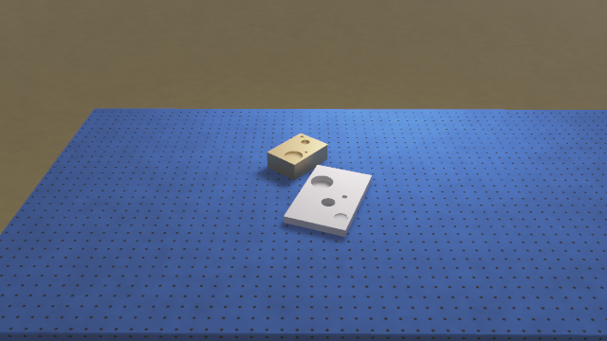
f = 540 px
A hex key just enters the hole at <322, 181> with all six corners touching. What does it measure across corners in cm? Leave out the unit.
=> 5.1
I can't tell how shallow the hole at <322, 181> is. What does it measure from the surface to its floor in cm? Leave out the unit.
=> 1.5
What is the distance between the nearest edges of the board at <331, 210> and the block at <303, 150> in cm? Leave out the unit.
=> 1.3
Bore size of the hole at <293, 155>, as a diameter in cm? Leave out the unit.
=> 4.4
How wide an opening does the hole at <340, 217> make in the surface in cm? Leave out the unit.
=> 2.9
